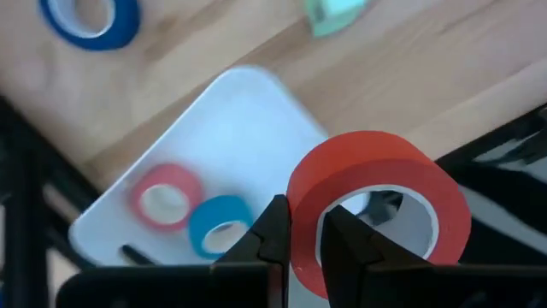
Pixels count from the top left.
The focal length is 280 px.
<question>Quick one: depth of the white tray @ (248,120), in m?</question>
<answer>0.26</answer>
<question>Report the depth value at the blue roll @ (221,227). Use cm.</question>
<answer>27</answer>
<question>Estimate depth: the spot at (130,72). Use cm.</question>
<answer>25</answer>
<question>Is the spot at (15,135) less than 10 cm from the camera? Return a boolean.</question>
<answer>False</answer>
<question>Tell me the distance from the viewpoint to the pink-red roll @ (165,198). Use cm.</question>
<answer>26</answer>
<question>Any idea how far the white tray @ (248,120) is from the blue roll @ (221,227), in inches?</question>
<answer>4</answer>
